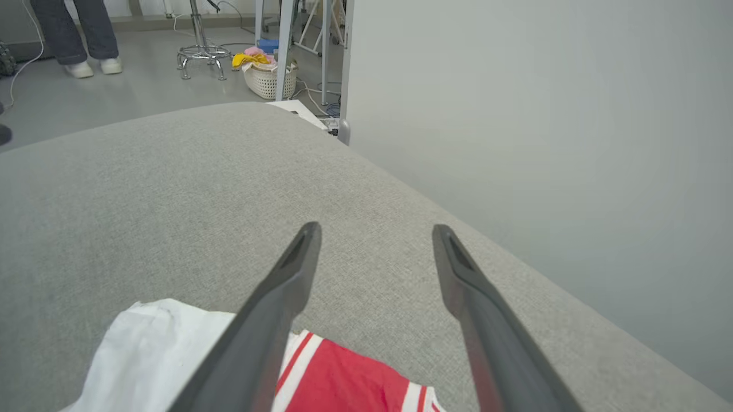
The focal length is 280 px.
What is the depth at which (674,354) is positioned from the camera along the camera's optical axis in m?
0.392

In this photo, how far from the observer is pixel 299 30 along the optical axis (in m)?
2.451

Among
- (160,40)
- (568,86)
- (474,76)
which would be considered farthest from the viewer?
(160,40)

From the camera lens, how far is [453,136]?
54.0 cm

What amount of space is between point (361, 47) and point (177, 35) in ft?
9.178

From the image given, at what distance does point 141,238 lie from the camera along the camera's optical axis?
25.5 cm

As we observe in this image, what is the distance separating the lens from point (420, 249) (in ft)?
0.931

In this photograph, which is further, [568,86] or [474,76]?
[474,76]

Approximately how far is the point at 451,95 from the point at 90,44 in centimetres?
201.5

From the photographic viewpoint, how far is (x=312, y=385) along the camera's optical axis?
0.567 ft

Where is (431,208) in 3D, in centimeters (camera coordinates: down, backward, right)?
(0.5, -35.4, 8.3)

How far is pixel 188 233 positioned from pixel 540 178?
1.610ft

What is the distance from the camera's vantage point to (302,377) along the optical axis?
0.175 metres

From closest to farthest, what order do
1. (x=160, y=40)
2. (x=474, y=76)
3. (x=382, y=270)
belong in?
1. (x=382, y=270)
2. (x=474, y=76)
3. (x=160, y=40)

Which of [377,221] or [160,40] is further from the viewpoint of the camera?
[160,40]

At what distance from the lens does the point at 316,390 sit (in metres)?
0.171

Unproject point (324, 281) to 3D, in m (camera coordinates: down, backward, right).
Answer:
(0.065, -0.239, -0.034)

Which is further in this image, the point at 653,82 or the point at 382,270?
the point at 653,82

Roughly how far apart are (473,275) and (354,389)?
13.5 cm

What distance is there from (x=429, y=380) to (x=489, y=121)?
42.3 centimetres

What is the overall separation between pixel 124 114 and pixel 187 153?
1.255 metres

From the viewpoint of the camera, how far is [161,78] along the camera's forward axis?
160.0cm

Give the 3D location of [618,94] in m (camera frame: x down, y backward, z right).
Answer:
(-0.138, -0.336, 0.314)
